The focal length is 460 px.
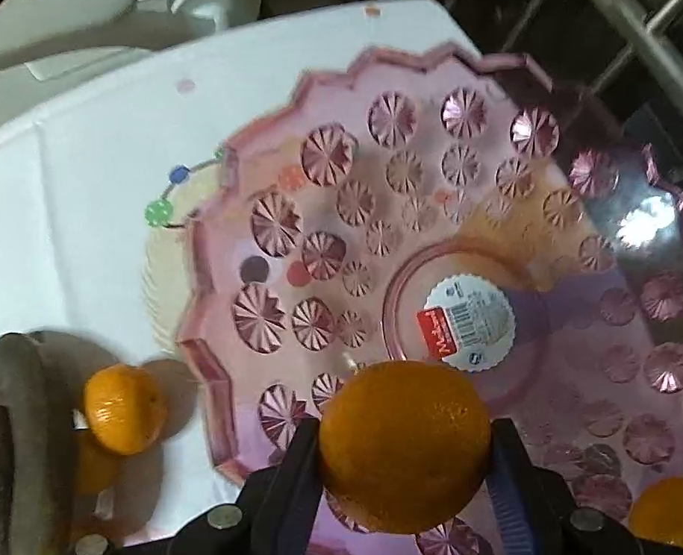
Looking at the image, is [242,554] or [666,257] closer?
[242,554]

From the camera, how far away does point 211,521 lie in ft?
0.241

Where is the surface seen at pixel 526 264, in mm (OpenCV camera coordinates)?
(109, -9, 257)

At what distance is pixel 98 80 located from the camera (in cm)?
27.0

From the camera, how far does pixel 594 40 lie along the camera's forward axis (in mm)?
346

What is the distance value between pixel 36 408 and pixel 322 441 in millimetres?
137

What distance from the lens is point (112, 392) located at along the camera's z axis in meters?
0.176

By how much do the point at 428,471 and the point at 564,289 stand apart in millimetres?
199

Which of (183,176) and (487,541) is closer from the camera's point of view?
(487,541)

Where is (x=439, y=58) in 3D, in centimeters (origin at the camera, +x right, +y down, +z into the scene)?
(4.8, -11.6, 21.9)

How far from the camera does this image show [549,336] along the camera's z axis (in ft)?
0.800

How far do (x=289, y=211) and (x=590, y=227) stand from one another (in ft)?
0.576

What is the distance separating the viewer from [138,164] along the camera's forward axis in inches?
9.94

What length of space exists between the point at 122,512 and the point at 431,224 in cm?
22.6

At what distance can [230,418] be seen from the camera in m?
0.151

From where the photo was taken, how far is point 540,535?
6.5cm

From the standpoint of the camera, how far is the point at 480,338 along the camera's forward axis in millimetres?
237

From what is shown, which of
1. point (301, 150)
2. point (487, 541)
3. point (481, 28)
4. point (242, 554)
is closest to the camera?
point (242, 554)

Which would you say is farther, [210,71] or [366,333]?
[210,71]

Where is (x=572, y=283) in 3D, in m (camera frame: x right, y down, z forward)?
(0.138, 0.002, 0.252)

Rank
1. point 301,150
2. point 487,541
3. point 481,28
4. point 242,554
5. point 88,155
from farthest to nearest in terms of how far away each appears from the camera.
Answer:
point 481,28 > point 88,155 > point 301,150 > point 487,541 > point 242,554

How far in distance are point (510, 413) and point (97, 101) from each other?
322mm

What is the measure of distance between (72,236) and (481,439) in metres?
0.240
